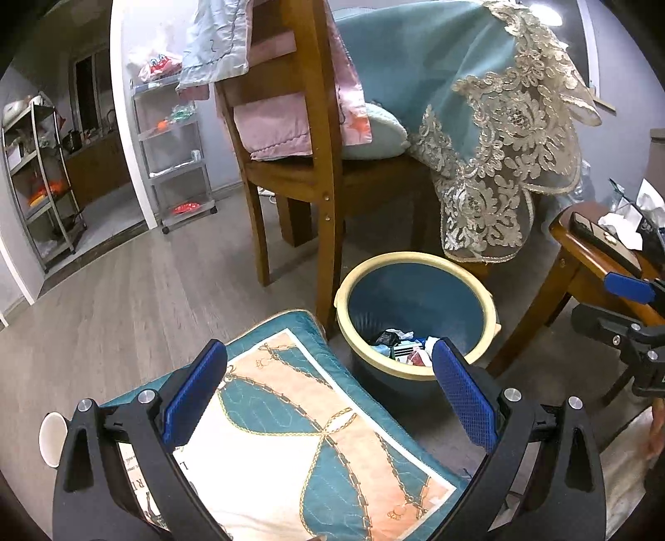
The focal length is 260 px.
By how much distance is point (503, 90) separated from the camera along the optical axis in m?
0.214

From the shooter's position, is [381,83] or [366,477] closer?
[366,477]

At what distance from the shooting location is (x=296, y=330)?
386mm

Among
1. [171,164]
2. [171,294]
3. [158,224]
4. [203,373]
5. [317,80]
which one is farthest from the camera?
[158,224]

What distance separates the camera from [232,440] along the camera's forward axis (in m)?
0.254

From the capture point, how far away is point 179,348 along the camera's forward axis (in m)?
0.637

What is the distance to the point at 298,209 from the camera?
920 mm

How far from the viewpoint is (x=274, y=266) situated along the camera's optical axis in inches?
36.33

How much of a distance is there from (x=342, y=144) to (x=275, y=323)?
0.305 meters

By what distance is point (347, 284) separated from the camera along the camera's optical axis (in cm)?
42.3

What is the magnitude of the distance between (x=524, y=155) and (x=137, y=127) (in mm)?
1577

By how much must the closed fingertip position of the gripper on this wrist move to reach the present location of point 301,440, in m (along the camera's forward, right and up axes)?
(0.127, -0.033, -0.167)

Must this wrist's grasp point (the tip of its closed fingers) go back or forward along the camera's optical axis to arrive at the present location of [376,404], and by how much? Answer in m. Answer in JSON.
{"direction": "forward", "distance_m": 0.158}

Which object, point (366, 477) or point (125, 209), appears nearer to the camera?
point (366, 477)

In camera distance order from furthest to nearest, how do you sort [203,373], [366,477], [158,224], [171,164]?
1. [158,224]
2. [171,164]
3. [366,477]
4. [203,373]

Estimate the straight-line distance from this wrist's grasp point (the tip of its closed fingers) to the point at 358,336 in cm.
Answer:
22.0

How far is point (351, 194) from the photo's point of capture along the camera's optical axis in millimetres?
442

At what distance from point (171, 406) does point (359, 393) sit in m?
0.280

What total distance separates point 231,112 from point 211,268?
2.014 ft

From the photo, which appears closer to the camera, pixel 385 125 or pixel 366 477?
pixel 366 477

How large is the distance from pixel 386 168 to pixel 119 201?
282.1 centimetres

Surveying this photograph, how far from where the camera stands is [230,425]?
0.888ft

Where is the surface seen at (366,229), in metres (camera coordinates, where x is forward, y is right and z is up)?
(1.094, 0.161, 0.182)

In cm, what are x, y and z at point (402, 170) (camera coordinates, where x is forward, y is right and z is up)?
(48.5, 15.1, 20.9)

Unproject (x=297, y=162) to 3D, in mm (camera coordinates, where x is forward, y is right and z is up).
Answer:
(493, -66, 227)

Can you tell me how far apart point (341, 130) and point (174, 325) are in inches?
29.02

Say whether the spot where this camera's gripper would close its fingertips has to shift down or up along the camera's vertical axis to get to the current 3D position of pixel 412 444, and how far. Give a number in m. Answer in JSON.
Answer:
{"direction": "down", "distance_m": 0.167}
